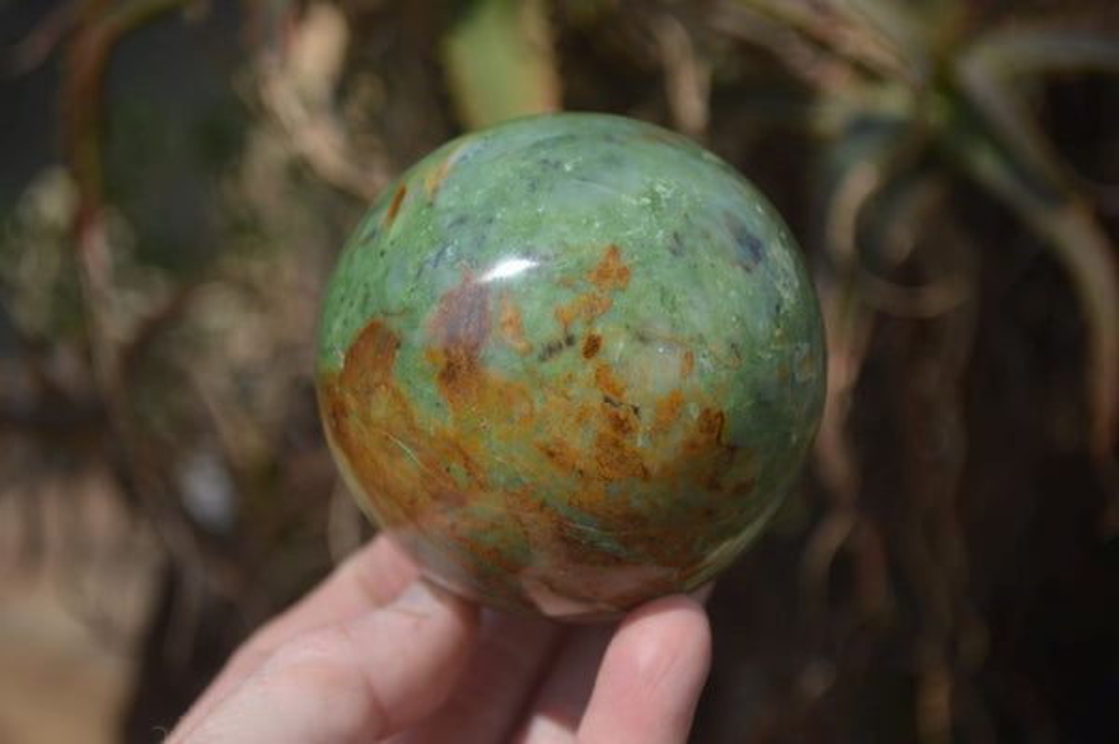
Estimate the camera's range to the surface at (441,470). [inches]
9.3
how about the green chrysoprase sphere near (571,364), is it farther than 6.5 inches from the camera
(Y/N)
Y
how far away is the surface at (495,219) from the camera in this shot
[inches]
9.2
Estimate depth: the surface at (564,358). [inches]
8.9
How far off is the green chrysoprase sphere near (571,364) from the surface at (500,196)? [inches]
1.1
Give the depth of the surface at (500,196) relative to the camera. [inches]
9.3
Judging from the image, how far is the surface at (495,219) from the surface at (441,470)? [inches]
1.5
